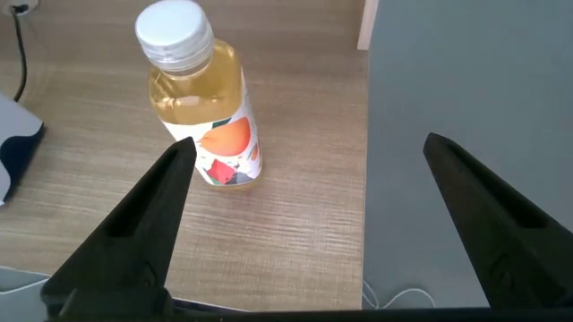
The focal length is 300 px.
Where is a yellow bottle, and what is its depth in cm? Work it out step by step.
Location: (198, 89)
Edge pixels: (152, 105), (244, 82)
Apparent size = √((244 − 152)² + (105 − 82)²) = 95 px
Physical size ≈ 6.1 cm
Distance = focal length × physical size / apparent size = 300 × 6.1 / 95 = 19.3 cm
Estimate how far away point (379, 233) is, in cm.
102.6
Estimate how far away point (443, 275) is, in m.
0.95
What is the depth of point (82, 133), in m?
0.36
